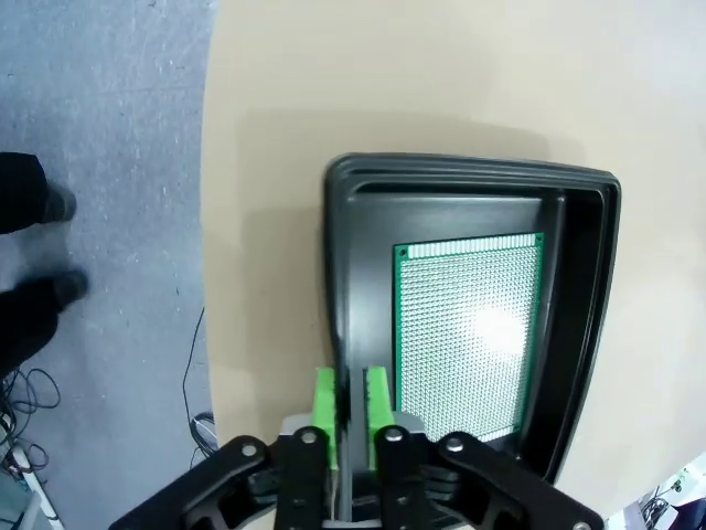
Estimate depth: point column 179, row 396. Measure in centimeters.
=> 108.1 cm
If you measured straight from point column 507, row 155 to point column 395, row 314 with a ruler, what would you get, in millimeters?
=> 89 mm
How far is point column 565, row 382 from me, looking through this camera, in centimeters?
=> 17.9 cm
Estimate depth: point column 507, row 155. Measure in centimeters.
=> 16.9 cm
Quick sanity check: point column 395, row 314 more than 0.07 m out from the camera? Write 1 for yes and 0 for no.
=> 1
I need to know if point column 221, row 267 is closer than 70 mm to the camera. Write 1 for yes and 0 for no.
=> 0
